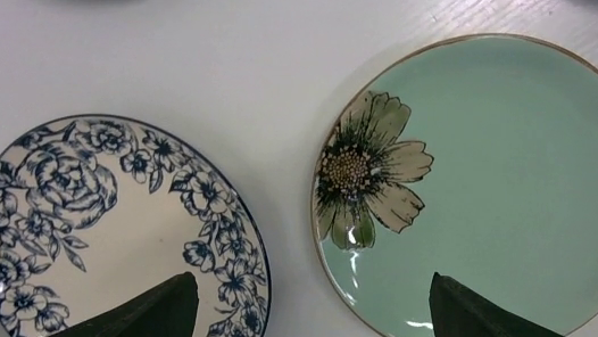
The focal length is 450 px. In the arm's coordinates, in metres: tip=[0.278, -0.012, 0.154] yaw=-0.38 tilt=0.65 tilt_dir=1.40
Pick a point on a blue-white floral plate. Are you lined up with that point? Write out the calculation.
Blue-white floral plate: at (98, 206)
Where the gripper would land if it went straight down: (355, 207)
Offset right in the image ≈ -0.180 m
Offset up in the image ≈ -0.003 m
Image right, in the arm's axes = (cos(yaw), sin(yaw)) = (cos(-0.38), sin(-0.38)) = (0.929, -0.371)
Image up, in the arm's axes = (-sin(yaw), cos(yaw)) = (0.371, 0.929)
Move = offset right × image right + offset up × image up = -0.180 × (0.929, -0.371) + (-0.003) × (0.371, 0.929) = (-0.168, 0.064) m
New position = tip + move = (0.278, -0.012) + (-0.168, 0.064) = (0.110, 0.052) m
Distance to move = √((-0.168)² + 0.064²) = 0.180 m
Lined up (within 0.02 m)? 0.180 ≥ 0.02, so no
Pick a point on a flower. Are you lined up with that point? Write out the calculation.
Flower: at (364, 166)
Where the gripper would land if it went straight down: (355, 207)
Offset right in the image ≈ 0.005 m
Offset up in the image ≈ 0.025 m
Image right, in the arm's axes = (cos(yaw), sin(yaw)) = (cos(-0.38), sin(-0.38)) = (0.929, -0.371)
Image up, in the arm's axes = (-sin(yaw), cos(yaw)) = (0.371, 0.929)
Move = offset right × image right + offset up × image up = 0.005 × (0.929, -0.371) + 0.025 × (0.371, 0.929) = (0.014, 0.021) m
New position = tip + move = (0.278, -0.012) + (0.014, 0.021) = (0.292, 0.009) m
Distance to move = √(0.014² + 0.021²) = 0.025 m
Lined up (within 0.02 m)? 0.025 ≥ 0.02, so no
